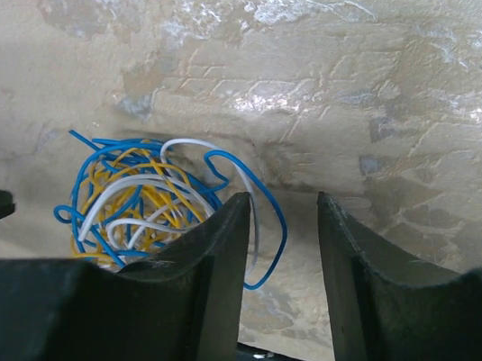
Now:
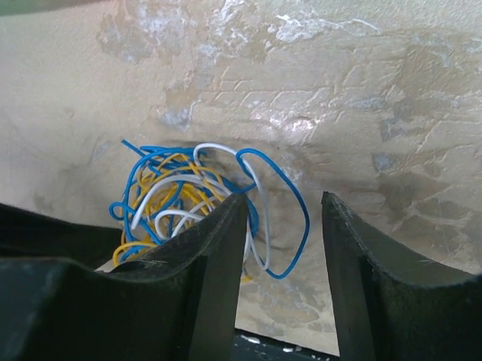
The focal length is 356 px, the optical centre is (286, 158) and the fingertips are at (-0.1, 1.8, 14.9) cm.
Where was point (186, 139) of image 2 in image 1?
[147, 131]
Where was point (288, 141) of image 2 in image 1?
[265, 138]
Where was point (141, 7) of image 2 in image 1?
out of view
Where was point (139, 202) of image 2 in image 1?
[90, 204]
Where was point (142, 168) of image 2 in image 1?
[95, 164]
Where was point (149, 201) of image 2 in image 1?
[102, 203]
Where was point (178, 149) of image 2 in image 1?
[138, 144]
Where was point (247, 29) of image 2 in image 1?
[220, 6]
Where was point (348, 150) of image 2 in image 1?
[332, 150]
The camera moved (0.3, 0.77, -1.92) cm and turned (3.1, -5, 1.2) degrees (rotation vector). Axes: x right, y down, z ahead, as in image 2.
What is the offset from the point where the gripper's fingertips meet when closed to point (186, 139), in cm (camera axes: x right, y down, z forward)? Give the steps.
Same point in image 1: (147, 131)
Lens distortion: small
Without the rotation = (147, 131) rotated by (-3.1, 5, -1.2) degrees = (182, 153)
Disparity in y = 153 - 139 = 14 px
Pixels from centre = 153 - 158 = -5 px
Depth = (focal length × move down - pixels from centre × move ahead) / disparity = (356 × 0.77 - (-5) × (-1.92)) / 14 = (274.12 - 9.6) / 14 = 264.52 / 14 = 18.9 cm
Right of the camera = (x - centre x) × depth / focal length = (186 - 286) × 18.9 / 356 = -5.3 cm
Down from the camera = (y - centre y) × depth / focal length = (139 - 158) × 18.9 / 356 = -1.0 cm
Offset = (right, down, depth) - fingertips = (-5.3, -1.0, 18.9) - (-0.1, 1.8, 14.9) = (-5.2, -2.8, 4.0) cm
Between the fingers? no
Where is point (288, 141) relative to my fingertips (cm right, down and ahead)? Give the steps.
Same point in image 1: (265, 138)
Lens distortion: small
Without the rotation = (265, 138) rotated by (-3.1, 5, -1.2) degrees = (296, 157)
Disparity in y = 157 - 141 = 16 px
Pixels from centre = 157 - 158 = -1 px
Depth = (focal length × move down - pixels from centre × move ahead) / disparity = (356 × 0.77 - (-1) × (-1.92)) / 16 = (274.12 - 1.92) / 16 = 272.2 / 16 = 17.0 cm
Right of the camera = (x - centre x) × depth / focal length = (288 - 286) × 17.0 / 356 = 0.1 cm
Down from the camera = (y - centre y) × depth / focal length = (141 - 158) × 17.0 / 356 = -0.8 cm
Offset = (right, down, depth) - fingertips = (0.1, -0.8, 17.0) - (-0.1, 1.8, 14.9) = (0.2, -2.6, 2.1) cm
Between the fingers? no
